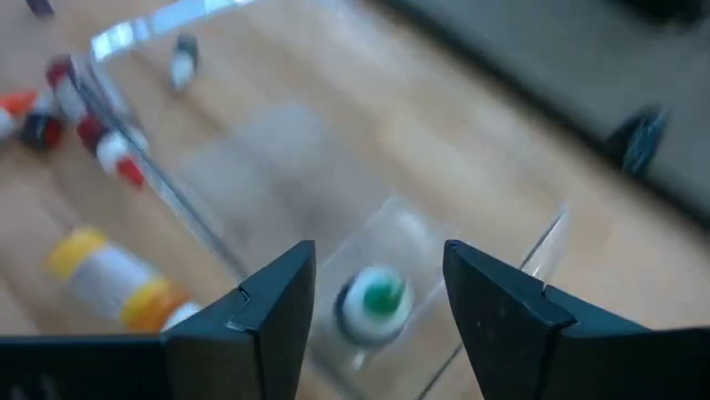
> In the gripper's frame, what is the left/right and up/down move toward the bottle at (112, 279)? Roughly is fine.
You'd move 0.15 meters to the left and 0.06 meters down.
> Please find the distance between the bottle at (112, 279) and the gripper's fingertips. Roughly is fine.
The bottle at (112, 279) is 0.18 meters away.
